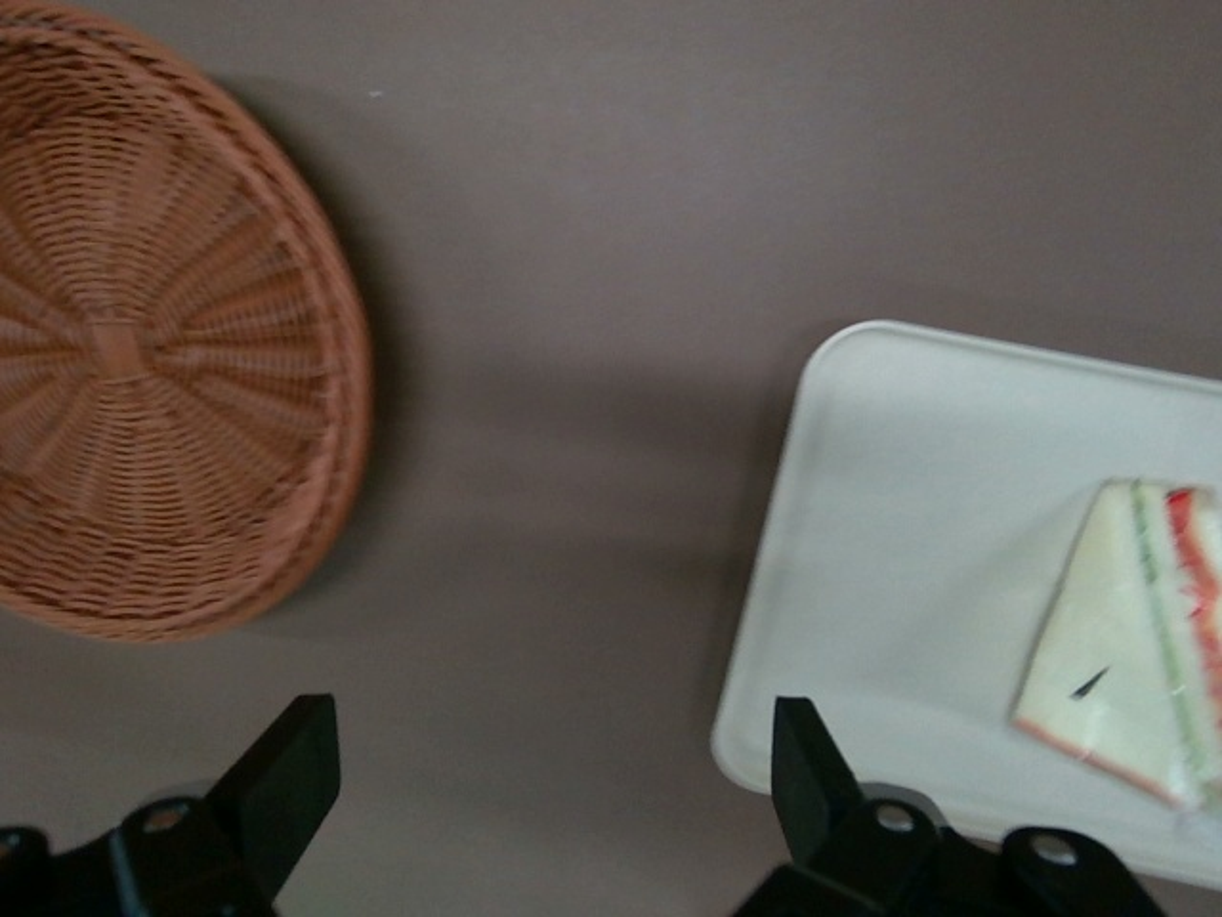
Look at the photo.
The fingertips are 226 mm off the table.
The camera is 366 mm above the table.
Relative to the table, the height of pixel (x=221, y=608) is 54 mm.
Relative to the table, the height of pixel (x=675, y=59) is 0 mm.
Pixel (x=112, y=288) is 17 mm above the table.
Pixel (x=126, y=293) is 17 mm above the table.
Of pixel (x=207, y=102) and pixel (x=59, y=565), pixel (x=207, y=102) is higher.
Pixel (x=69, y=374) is 17 mm above the table.
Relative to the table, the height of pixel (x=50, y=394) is 16 mm.
